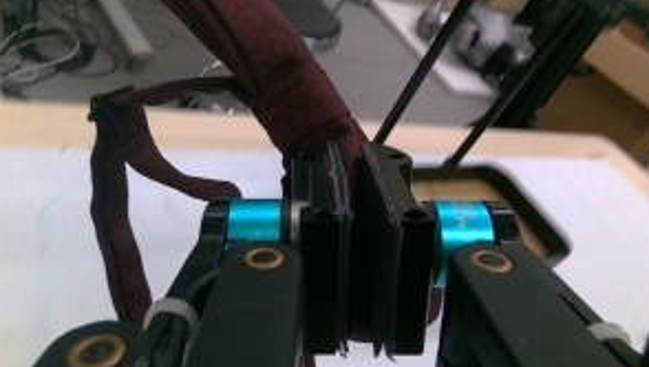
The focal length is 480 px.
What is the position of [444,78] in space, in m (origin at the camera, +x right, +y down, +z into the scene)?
(0.557, -0.490, 2.239)

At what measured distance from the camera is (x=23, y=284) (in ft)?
0.75

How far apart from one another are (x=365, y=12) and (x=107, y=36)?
1.52m

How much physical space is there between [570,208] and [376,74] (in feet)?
5.67

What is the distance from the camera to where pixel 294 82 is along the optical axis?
107mm

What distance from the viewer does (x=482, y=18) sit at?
231.6 cm

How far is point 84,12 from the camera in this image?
1589mm

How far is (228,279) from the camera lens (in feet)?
0.22

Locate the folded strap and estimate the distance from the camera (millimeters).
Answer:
(241, 18), 103 millimeters

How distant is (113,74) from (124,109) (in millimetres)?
1479

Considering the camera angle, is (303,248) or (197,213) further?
(197,213)

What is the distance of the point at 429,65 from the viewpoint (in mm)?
294

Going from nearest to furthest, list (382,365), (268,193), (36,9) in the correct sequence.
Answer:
(382,365) → (268,193) → (36,9)

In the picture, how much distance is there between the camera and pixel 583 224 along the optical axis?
1.526ft

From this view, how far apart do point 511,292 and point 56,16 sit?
5.870 feet

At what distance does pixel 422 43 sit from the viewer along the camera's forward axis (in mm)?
2445

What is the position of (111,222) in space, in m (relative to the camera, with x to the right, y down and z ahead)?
(-0.057, 0.010, 0.127)

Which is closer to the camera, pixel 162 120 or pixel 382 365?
pixel 382 365
